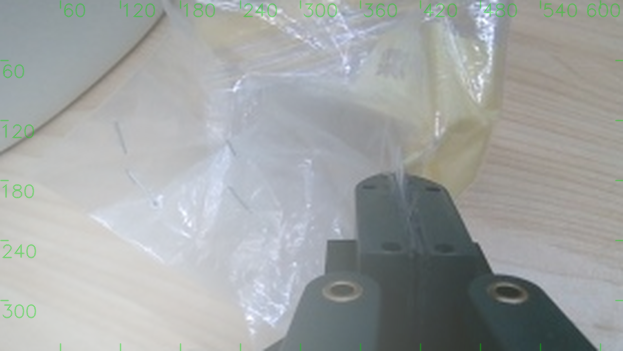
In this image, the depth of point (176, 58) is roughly 21.2 centimetres.
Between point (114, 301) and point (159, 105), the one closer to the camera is point (114, 301).
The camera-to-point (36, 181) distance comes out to 18.6 centimetres.
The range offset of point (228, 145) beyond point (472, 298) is 10.9 centimetres.
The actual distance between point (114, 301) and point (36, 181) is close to 6.3 centimetres.
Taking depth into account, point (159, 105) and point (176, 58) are 2.5 centimetres apart.
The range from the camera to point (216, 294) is 14.7 centimetres.
